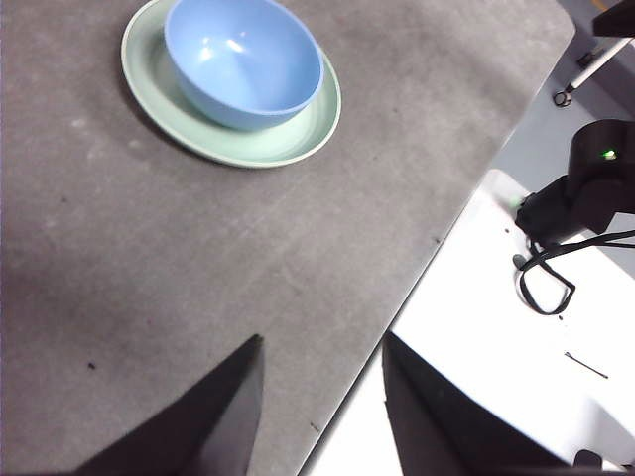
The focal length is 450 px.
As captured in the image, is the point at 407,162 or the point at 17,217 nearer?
the point at 17,217

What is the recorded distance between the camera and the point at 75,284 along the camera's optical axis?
12.08 inches

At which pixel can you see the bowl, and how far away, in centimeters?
[243,59], 44.3 centimeters

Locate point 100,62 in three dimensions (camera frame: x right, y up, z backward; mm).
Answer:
(-192, 151, -388)

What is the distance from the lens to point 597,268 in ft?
1.754

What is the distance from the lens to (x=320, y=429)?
0.333 metres

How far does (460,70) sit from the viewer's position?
1.972ft

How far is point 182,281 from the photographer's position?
13.30 inches

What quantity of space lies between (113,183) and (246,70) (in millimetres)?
176

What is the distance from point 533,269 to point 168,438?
486 millimetres

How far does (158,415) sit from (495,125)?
0.585 m

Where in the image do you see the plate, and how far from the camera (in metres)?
(298, 139), 0.434 metres

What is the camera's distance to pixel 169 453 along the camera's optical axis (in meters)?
0.071

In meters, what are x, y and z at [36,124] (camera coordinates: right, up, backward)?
(-0.219, 0.087, -0.343)

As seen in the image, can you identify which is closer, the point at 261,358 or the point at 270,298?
the point at 261,358

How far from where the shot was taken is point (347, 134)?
0.472m

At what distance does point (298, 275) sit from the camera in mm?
379

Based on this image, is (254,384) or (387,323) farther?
(387,323)

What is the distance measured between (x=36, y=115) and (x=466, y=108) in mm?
465
